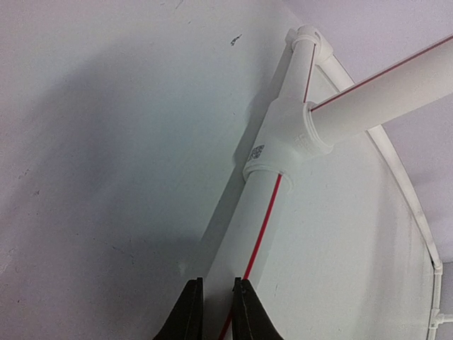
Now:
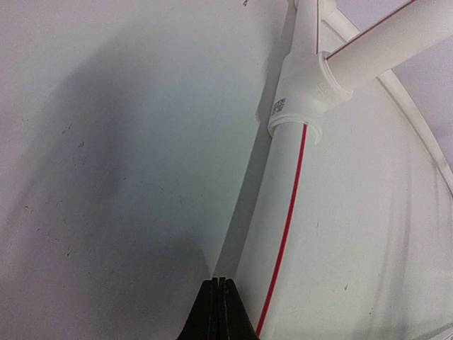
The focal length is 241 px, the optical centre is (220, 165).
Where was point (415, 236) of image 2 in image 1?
[383, 283]
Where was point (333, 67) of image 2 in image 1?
[316, 120]
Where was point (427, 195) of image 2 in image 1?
[400, 243]
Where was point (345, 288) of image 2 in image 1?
[304, 332]
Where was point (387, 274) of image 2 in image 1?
[350, 320]
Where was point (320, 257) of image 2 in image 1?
[281, 302]
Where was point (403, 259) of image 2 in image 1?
[368, 305]
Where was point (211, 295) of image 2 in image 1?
on the gripper
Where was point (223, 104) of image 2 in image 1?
[201, 143]
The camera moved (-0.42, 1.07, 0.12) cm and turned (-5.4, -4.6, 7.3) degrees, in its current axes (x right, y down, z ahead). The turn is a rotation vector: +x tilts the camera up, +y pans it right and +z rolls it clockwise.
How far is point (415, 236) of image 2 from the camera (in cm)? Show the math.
Same point in image 1: (383, 283)
Lens distortion: too large to triangulate
Depth ~ 24.7 cm
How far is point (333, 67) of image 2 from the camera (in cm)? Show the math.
Same point in image 1: (316, 120)
Lens distortion: too large to triangulate
Depth ~ 12.5 cm
